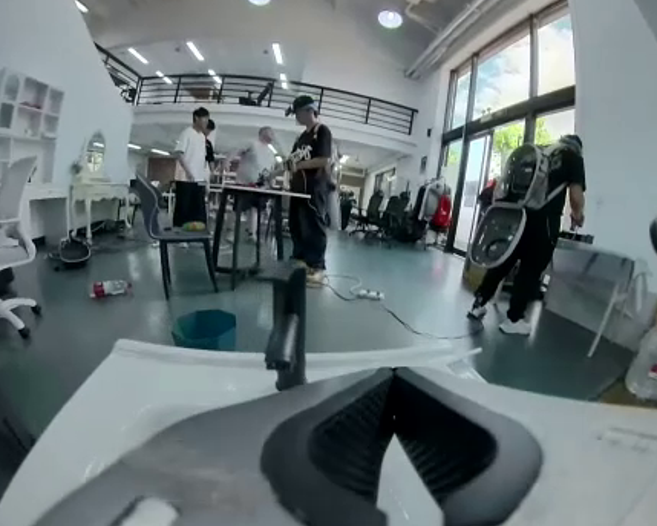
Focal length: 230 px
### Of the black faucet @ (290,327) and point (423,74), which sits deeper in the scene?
point (423,74)

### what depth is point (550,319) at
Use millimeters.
1412 mm

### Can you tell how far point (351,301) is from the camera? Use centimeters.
171.4 cm

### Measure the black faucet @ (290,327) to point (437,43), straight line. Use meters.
5.897 m

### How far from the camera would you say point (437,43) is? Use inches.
127.6 in

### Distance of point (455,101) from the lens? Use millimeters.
3799 mm

